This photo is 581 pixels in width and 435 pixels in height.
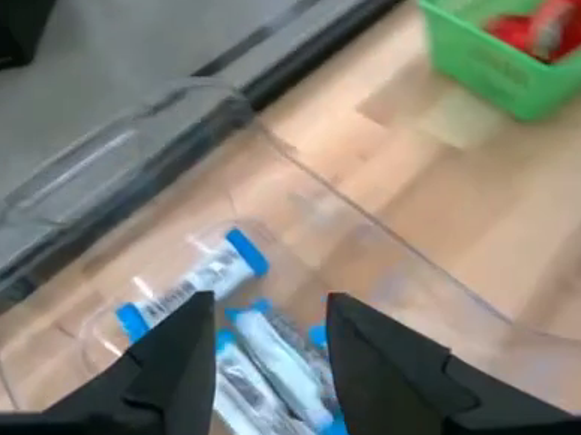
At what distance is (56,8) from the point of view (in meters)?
2.141

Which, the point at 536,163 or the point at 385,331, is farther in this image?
the point at 536,163

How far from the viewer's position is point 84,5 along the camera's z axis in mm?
2125

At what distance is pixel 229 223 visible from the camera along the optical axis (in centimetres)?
32.4

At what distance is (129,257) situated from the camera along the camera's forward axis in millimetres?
317

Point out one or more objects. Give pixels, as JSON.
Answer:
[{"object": "clear plastic bin", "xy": [45, 239]}]

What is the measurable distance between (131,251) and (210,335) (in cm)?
25.3

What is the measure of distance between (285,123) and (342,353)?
0.964ft

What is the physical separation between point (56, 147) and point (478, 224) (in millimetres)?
1590

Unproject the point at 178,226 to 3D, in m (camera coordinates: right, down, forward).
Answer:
(-0.077, 0.006, 0.328)

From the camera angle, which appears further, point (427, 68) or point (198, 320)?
point (427, 68)

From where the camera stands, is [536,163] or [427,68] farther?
[427,68]

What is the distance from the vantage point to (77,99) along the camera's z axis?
5.649 feet

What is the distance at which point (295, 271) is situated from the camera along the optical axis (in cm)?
29.8

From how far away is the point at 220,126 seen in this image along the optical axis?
36.2 centimetres

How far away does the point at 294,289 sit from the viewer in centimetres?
29.1

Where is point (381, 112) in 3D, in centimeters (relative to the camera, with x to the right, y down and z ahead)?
(6.4, -7.6, 36.6)

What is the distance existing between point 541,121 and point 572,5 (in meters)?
0.074
